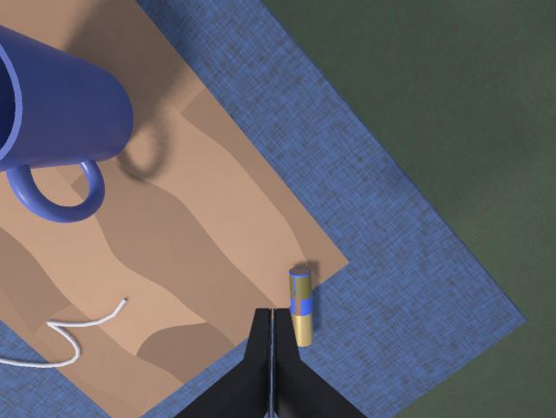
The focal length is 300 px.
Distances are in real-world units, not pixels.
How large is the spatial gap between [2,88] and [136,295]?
0.575ft

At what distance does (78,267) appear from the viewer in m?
0.26

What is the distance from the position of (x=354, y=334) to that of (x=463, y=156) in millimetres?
1008

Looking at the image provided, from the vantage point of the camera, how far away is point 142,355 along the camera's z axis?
10.79 inches

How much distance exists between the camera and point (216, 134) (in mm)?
231

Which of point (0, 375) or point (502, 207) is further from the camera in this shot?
point (502, 207)

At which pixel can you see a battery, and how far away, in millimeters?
[302,304], 241 millimeters

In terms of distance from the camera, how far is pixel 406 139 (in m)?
1.02

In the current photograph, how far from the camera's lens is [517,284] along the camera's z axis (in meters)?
1.13

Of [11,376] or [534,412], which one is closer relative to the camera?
[11,376]

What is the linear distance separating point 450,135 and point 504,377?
1036mm

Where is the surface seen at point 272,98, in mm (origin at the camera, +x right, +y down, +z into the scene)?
(-4, -84, 225)

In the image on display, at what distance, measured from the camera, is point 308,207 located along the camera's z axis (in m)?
0.24

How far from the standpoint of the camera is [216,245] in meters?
0.25

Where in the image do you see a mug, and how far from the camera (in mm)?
(53, 120), 152 mm

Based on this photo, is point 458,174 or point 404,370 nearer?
point 404,370

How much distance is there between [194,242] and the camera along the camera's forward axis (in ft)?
0.82

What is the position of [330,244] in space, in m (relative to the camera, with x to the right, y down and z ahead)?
(0.044, 0.030, 0.249)

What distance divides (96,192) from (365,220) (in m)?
0.20
